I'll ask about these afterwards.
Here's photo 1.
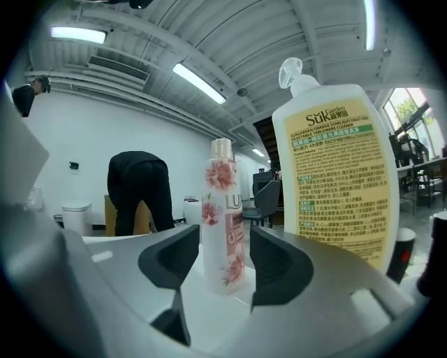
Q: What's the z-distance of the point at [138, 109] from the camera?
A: 5.6 ft.
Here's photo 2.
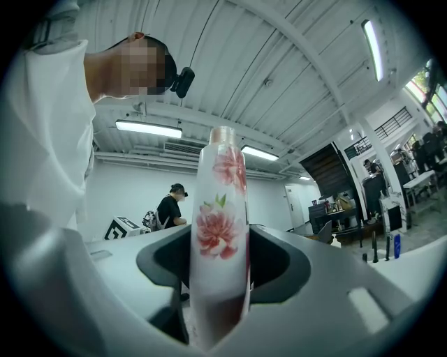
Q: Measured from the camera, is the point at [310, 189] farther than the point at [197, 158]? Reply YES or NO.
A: YES.
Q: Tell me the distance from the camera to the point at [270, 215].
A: It's 11.5 ft away.
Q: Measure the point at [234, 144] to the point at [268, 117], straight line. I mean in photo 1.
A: About 6.5 ft.
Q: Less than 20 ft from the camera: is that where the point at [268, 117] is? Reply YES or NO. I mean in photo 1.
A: YES.
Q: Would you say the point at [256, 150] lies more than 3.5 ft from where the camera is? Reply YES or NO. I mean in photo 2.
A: YES.
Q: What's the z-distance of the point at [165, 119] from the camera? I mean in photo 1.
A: Looks like 7.5 ft.
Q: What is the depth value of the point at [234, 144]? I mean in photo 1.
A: Maybe 14.3 ft.
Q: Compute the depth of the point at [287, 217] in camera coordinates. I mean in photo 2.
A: 12.6 ft or so.
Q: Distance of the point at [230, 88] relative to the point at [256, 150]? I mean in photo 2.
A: Close to 4.4 ft.
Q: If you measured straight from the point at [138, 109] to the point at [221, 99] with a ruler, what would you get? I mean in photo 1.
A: It comes to 6.1 ft.
